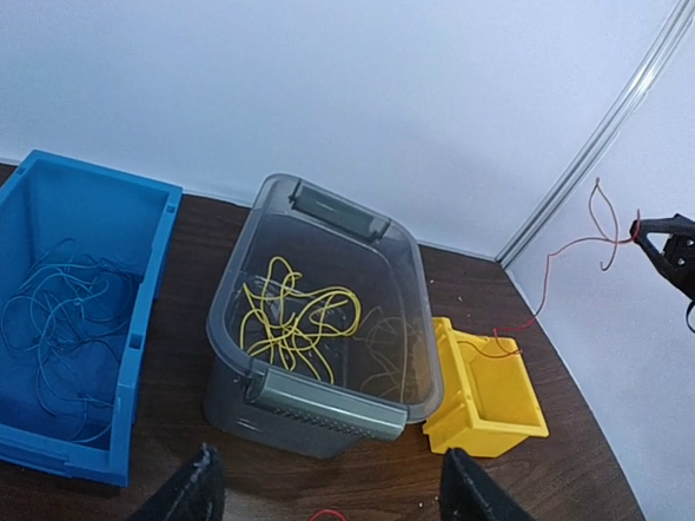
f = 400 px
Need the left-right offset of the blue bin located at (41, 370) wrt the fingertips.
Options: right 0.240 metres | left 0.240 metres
left 0.240 metres
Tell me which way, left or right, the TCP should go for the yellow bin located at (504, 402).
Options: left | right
right
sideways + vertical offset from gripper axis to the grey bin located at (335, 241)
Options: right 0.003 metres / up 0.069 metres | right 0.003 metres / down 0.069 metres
right 0.003 metres / down 0.069 metres
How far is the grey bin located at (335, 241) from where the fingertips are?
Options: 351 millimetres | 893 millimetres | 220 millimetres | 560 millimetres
351 millimetres
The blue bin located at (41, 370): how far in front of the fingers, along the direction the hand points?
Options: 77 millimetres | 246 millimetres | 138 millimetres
138 millimetres
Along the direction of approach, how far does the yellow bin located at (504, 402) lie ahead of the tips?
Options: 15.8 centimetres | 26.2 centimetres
26.2 centimetres
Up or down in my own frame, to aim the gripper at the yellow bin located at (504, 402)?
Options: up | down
down
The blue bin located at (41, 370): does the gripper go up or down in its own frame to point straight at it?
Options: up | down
down
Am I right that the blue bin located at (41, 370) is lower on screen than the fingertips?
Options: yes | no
no
